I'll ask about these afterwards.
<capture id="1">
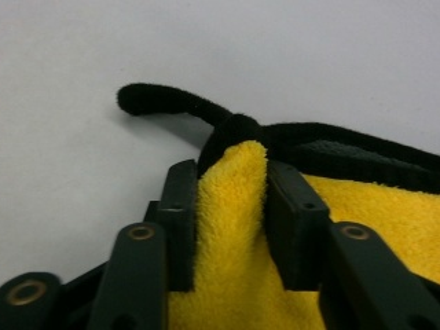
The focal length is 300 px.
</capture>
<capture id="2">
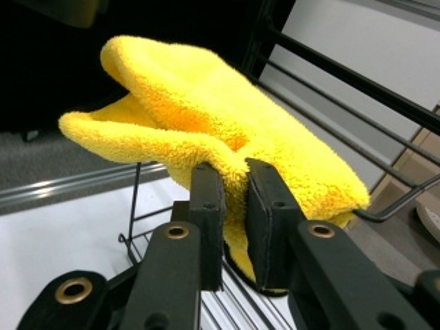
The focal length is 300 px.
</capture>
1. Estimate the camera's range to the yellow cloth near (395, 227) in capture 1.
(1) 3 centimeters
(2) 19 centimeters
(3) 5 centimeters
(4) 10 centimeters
4
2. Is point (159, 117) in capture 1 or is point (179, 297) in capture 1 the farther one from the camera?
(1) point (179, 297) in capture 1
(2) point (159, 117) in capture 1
2
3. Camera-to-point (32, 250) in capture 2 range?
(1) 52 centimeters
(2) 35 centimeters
2
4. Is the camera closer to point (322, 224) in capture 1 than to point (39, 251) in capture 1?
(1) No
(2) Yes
2
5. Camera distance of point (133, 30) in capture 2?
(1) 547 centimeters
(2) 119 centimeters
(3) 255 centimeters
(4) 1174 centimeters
2
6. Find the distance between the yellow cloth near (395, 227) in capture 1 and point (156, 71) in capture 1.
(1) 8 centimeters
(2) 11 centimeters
2
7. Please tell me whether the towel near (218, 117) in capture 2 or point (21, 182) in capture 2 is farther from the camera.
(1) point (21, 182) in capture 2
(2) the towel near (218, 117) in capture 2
1
